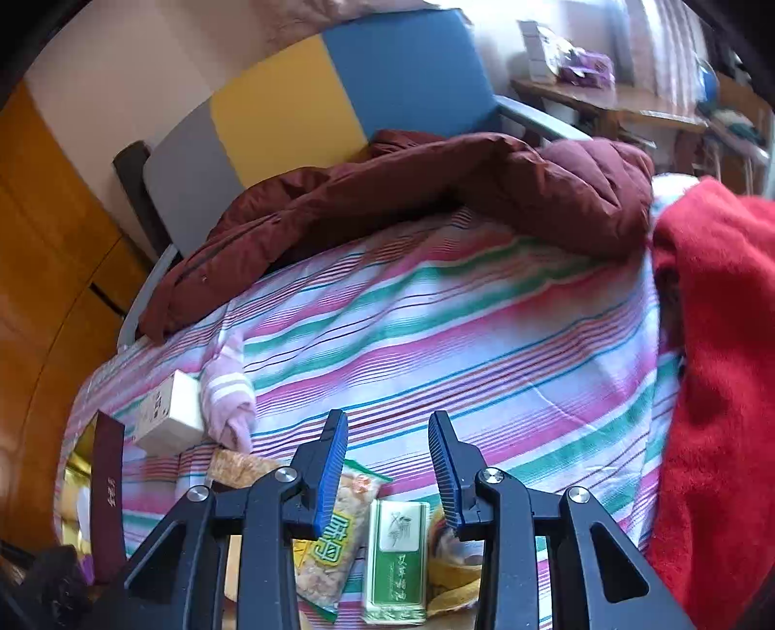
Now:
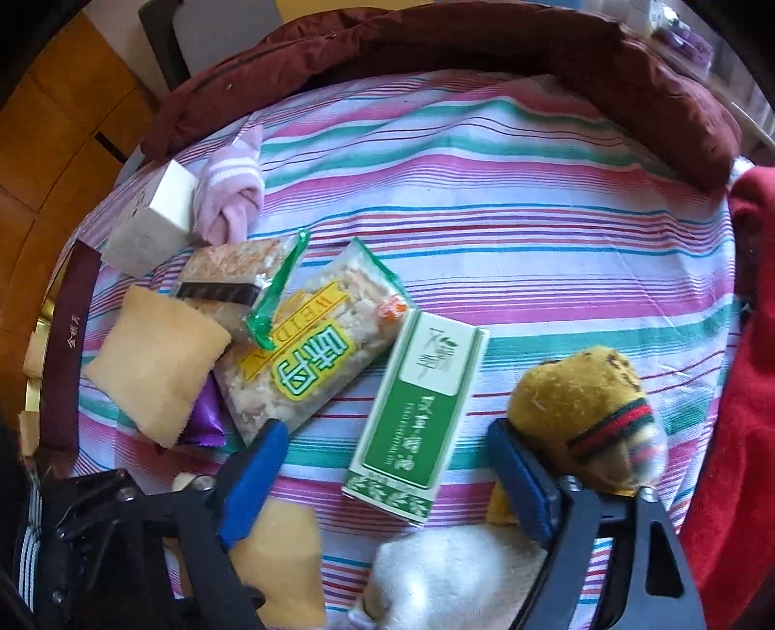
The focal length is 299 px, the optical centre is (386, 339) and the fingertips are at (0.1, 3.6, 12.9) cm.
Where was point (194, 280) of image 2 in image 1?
[223, 482]
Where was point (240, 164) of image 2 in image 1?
[233, 380]
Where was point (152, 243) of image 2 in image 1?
[176, 438]
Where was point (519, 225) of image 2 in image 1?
[446, 397]
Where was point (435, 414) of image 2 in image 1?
[409, 563]
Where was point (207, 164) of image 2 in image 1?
[203, 366]
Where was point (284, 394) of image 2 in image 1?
[327, 565]
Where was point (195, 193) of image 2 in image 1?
[202, 401]
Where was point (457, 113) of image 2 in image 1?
[387, 295]
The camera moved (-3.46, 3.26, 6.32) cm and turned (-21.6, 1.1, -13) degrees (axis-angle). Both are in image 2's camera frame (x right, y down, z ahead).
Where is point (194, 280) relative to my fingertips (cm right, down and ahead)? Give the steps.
Same point in image 1: (223, 482)
Lens distortion: too large to triangulate
Depth ~ 14.1 cm
Right of the camera ~ -10.8 cm
Down from the camera ~ -3.3 cm
Offset = (right, down, depth) - fingertips = (-10.8, -3.3, 14.1) - (0.1, 3.6, 12.9) = (-10.9, -6.9, 1.2) cm
Between the fingers? no
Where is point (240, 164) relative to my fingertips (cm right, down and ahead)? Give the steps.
Same point in image 1: (233, 380)
Lens distortion: too large to triangulate
Depth ~ 15.0 cm
Right of the camera ~ -9.3 cm
Down from the camera ~ -11.3 cm
Offset = (right, down, depth) - fingertips = (-9.3, -11.3, 15.0) - (0.1, 3.6, 12.9) = (-9.4, -14.9, 2.1) cm
Between the fingers? no
